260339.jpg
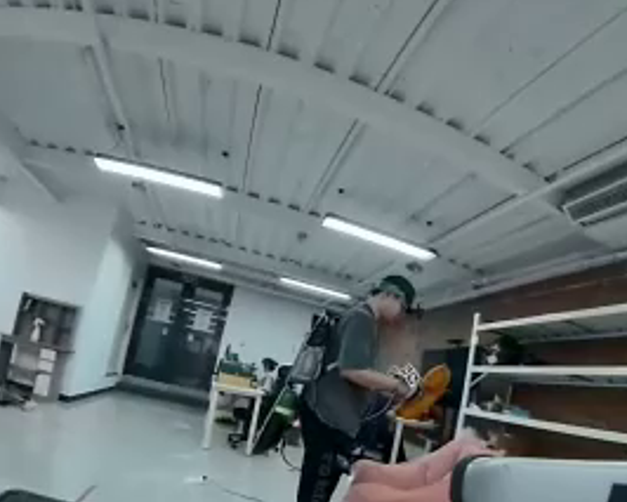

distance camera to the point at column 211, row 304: 5.9 m
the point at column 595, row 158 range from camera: 2.3 m
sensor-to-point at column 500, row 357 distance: 3.0 m
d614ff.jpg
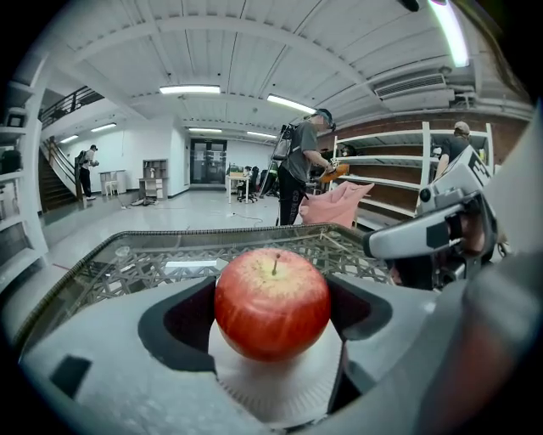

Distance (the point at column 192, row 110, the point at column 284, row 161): 4.4 m
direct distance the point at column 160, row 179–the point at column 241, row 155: 3.5 m
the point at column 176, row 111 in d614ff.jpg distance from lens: 3.0 m
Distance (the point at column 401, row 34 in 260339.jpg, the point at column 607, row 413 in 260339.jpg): 3.3 m
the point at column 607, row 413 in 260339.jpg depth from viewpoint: 2.3 m
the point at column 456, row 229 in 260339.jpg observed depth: 3.9 m
